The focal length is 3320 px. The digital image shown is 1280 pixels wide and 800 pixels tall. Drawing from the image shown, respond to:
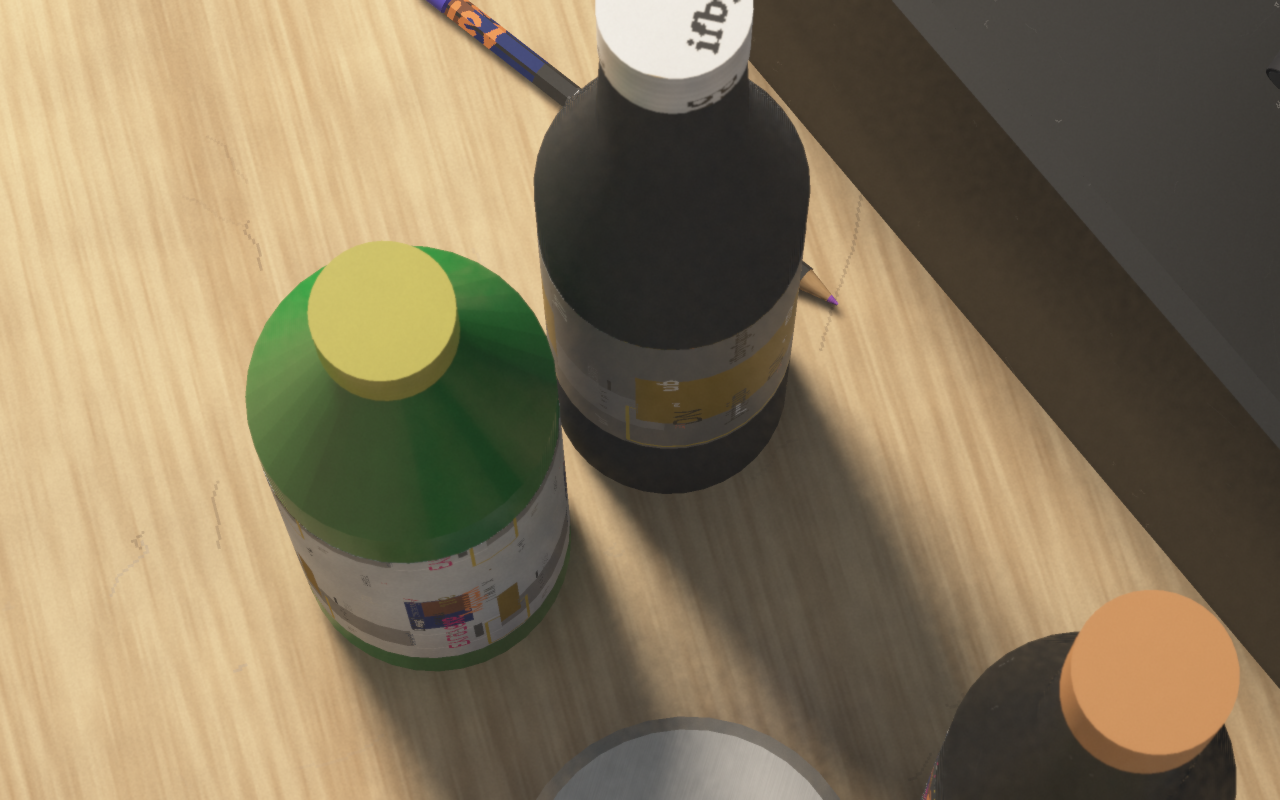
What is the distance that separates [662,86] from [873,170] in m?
0.22

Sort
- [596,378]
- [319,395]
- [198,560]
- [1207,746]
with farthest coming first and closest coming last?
[198,560] > [596,378] > [319,395] > [1207,746]

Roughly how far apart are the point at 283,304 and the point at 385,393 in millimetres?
61

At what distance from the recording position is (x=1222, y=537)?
789 mm

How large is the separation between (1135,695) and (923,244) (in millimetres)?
274

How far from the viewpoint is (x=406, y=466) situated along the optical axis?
0.69 m

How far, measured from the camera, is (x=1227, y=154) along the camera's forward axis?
864 millimetres

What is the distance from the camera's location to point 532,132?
2.855 ft

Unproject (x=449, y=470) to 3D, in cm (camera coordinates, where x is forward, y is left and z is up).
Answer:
(69.9, 4.0, -1.5)

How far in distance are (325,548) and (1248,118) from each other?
28.5 centimetres

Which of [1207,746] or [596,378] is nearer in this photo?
[1207,746]

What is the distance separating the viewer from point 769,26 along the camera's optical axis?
0.84m

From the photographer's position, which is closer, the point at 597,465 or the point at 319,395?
the point at 319,395

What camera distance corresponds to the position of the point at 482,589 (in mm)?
763

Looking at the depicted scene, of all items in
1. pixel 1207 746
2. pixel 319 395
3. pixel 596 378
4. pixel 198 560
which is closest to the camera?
pixel 1207 746

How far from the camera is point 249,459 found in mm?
844

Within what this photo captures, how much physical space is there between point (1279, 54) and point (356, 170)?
241 millimetres

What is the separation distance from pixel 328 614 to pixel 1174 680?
28.7cm

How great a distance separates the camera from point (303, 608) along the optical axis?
832 mm

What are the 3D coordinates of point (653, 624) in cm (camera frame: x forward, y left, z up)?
(83.0, -0.3, -5.6)

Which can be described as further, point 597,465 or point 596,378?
point 597,465

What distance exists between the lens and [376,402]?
2.242 feet

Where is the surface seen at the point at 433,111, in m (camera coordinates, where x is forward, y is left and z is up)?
(0.872, 0.054, 0.076)
